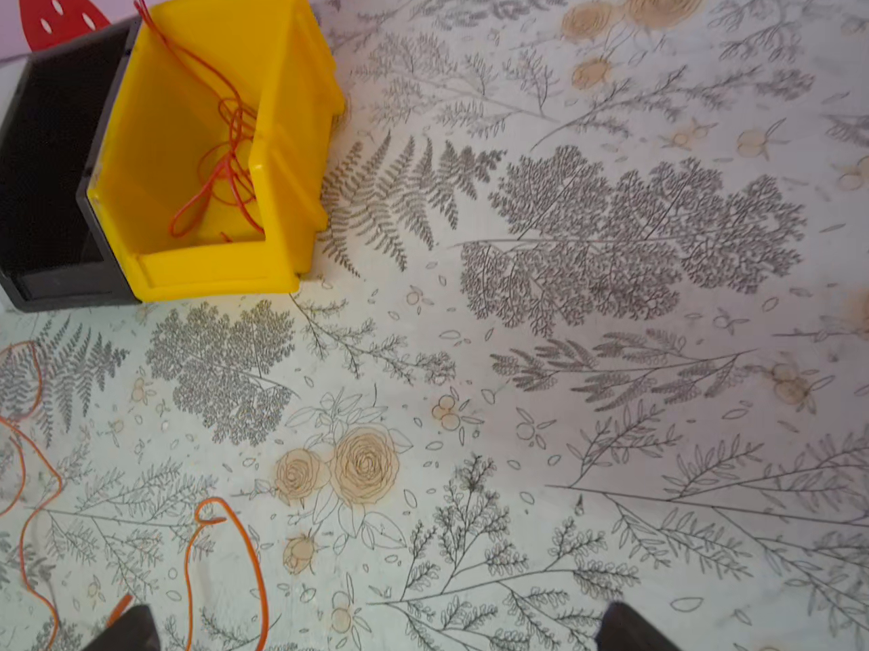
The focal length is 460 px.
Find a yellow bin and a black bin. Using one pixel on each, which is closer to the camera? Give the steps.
Yellow bin: at (247, 24), depth ≈ 29.9 cm
Black bin: at (39, 236), depth ≈ 35.1 cm
Compare the depths: 29.9 < 35.1
Closer: yellow bin
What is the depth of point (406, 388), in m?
0.25
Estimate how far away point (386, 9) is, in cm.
34.4
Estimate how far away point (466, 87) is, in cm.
29.6
